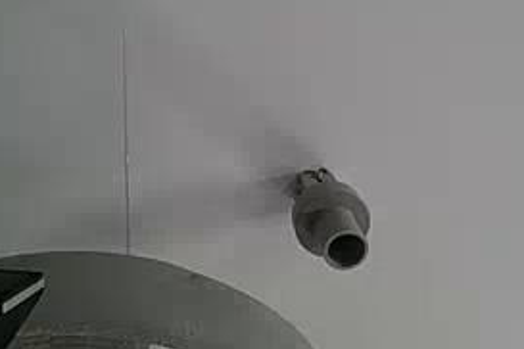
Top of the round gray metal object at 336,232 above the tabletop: 11.3 cm.
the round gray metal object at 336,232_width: 3.6 cm.
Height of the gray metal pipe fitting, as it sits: 11.3 cm.
